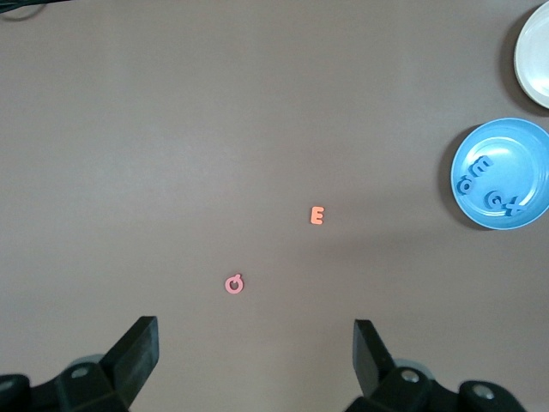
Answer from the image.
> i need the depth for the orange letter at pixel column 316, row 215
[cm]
61.1 centimetres
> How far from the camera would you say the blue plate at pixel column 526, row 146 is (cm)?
59.6 centimetres
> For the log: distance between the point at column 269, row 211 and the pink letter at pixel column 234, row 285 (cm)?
15.4 centimetres
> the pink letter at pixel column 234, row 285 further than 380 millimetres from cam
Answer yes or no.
Yes
